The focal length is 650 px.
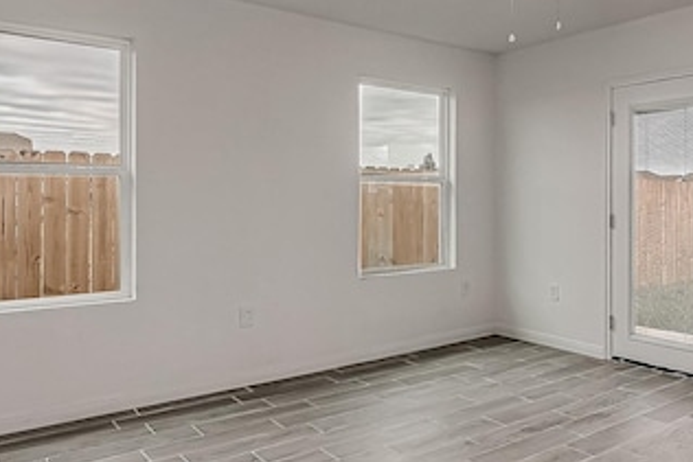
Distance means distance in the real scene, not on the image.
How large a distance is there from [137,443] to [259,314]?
1246mm

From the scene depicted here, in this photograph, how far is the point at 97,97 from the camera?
14.3 feet

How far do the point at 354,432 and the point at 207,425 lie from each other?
862 millimetres

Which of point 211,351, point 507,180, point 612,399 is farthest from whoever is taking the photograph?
point 507,180

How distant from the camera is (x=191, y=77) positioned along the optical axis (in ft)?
14.8

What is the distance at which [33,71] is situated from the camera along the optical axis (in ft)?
13.8

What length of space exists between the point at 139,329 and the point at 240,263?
73 centimetres

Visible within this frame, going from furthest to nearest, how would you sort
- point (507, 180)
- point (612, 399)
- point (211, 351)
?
point (507, 180) > point (211, 351) > point (612, 399)

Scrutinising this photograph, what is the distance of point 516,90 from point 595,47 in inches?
36.0

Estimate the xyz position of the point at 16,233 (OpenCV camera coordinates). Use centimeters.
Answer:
(-181, 0, 423)

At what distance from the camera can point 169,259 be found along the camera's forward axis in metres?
4.50

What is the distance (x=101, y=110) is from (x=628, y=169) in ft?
11.8

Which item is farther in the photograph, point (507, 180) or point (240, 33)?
point (507, 180)

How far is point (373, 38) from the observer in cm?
519

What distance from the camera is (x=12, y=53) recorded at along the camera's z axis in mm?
4140

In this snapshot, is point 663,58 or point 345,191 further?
point 345,191

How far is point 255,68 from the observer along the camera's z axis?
472 centimetres

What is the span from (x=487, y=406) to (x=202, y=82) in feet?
9.13

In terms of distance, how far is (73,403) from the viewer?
425 centimetres

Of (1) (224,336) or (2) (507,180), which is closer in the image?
(1) (224,336)

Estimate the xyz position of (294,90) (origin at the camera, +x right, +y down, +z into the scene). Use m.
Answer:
(-0.34, -1.02, 4.89)

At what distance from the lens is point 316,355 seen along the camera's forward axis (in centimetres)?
505

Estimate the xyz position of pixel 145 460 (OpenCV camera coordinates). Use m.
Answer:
(-0.93, 1.12, 3.55)
